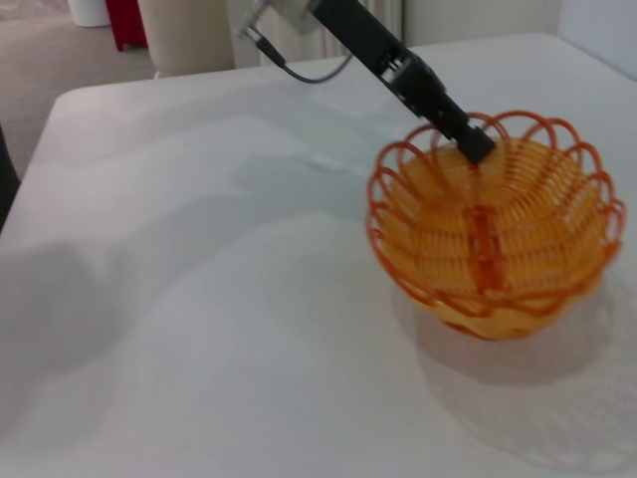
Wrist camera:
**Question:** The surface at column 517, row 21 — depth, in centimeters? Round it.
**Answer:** 88 centimeters

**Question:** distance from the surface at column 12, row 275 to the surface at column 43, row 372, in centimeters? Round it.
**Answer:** 10 centimeters

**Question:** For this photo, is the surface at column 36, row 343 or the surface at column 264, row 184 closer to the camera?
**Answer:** The surface at column 36, row 343

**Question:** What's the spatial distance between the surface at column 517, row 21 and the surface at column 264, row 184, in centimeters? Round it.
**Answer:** 58 centimeters

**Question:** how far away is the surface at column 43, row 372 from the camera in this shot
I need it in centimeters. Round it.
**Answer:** 33 centimeters

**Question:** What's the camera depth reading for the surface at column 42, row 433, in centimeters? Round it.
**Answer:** 30 centimeters

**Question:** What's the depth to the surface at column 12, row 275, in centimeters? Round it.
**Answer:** 41 centimeters

